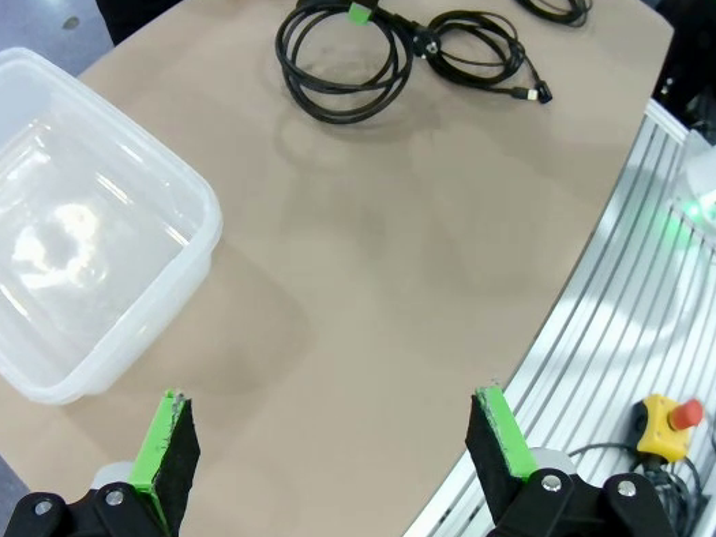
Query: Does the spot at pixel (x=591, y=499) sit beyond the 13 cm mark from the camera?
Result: no
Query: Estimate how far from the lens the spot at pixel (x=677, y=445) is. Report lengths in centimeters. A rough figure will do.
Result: 53 cm
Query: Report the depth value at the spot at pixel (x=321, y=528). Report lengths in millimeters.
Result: 380 mm
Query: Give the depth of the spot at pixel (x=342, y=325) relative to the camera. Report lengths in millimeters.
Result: 449 mm
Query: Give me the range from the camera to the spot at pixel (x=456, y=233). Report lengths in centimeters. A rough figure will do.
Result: 50 cm
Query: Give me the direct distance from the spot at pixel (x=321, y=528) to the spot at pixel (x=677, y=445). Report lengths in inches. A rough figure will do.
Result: 19 in
